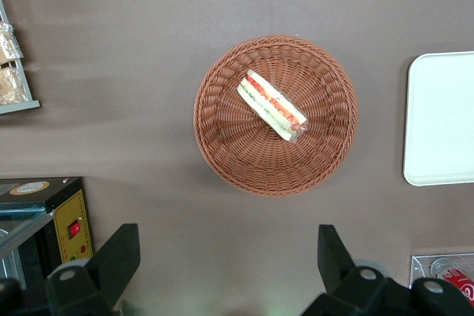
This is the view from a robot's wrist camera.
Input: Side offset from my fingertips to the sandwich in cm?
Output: Right by 4.4 cm
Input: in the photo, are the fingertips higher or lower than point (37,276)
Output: Higher
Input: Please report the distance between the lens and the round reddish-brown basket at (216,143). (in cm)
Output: 58.9 cm
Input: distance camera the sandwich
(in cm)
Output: 49.8 cm
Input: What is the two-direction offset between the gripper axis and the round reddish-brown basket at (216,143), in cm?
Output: Left by 5.7 cm and down by 4.1 cm
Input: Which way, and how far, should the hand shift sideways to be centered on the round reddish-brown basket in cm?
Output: Left by 5.7 cm
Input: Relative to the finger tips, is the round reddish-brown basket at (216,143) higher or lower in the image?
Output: Higher
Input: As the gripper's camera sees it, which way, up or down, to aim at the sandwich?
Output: Up
